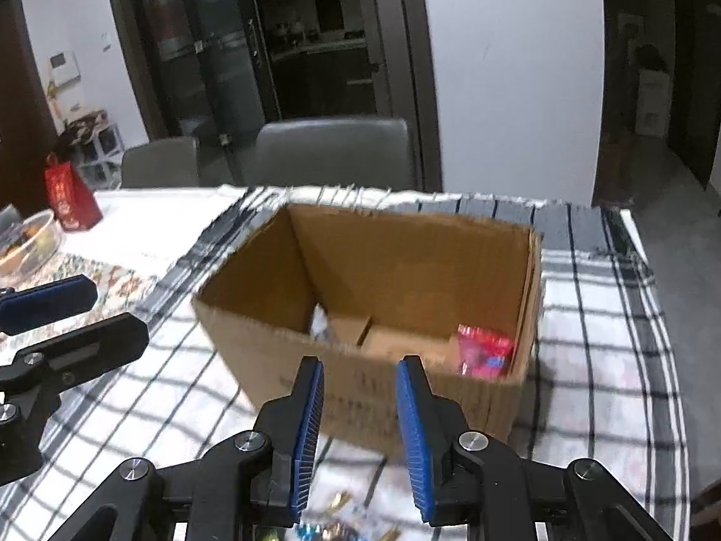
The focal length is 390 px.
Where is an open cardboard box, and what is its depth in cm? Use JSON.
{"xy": [252, 339], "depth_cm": 25.0}
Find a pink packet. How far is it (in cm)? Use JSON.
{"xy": [483, 349], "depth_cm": 34.2}
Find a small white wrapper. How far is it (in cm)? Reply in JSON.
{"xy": [319, 322], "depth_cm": 40.4}
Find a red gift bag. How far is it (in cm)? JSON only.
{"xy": [69, 197], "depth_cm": 77.0}
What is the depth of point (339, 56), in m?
3.113
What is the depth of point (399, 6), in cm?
117.8
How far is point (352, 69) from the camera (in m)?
3.145
